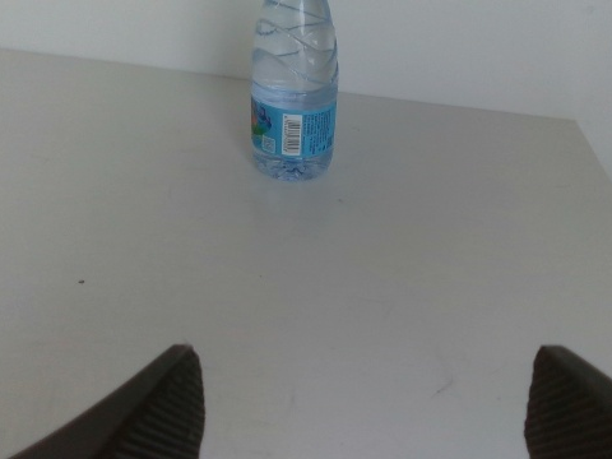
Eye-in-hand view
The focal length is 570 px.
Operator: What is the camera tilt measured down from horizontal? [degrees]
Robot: 34°
